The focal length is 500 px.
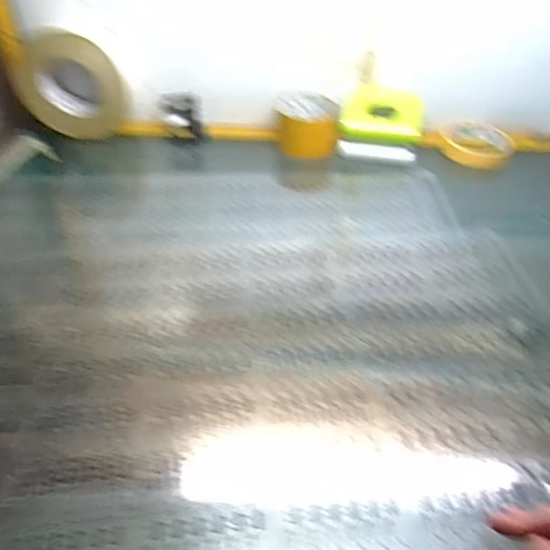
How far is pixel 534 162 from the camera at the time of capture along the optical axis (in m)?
0.773

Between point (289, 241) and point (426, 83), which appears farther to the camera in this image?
point (426, 83)

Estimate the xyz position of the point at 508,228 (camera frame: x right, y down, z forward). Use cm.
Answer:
(36.2, -7.1, 77.9)

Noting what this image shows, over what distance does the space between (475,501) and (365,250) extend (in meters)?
0.272

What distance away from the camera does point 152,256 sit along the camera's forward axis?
0.521m

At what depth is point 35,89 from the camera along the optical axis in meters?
0.677

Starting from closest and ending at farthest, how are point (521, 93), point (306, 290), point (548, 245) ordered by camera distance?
point (306, 290) → point (548, 245) → point (521, 93)

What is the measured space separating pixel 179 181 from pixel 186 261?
0.288m

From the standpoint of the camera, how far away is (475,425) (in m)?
0.380

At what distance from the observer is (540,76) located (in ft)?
2.613

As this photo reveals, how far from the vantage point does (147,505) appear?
0.333 metres

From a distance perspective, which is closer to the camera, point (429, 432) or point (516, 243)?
point (429, 432)

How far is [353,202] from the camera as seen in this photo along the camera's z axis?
609 mm

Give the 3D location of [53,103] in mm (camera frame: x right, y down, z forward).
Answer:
(-301, -234, 685)

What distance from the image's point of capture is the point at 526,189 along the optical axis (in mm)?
789

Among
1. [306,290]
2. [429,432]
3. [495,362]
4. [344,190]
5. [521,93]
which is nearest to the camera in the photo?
[429,432]

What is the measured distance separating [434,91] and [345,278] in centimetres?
62.8

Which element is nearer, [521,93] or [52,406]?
[52,406]

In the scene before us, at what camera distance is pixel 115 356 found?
42.4 centimetres

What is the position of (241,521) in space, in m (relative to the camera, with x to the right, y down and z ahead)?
(-0.022, 0.160, 0.326)

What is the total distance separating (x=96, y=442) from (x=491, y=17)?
2.902ft

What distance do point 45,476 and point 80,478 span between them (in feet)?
0.082

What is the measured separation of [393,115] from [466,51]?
1.107 ft
